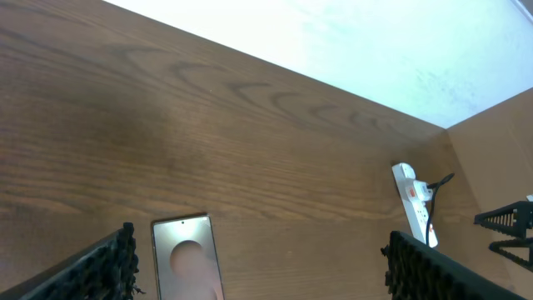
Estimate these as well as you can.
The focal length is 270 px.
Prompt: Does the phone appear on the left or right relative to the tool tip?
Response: Left

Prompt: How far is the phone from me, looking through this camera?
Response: 34.0 cm

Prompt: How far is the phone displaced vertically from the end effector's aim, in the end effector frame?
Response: 21.6 cm down

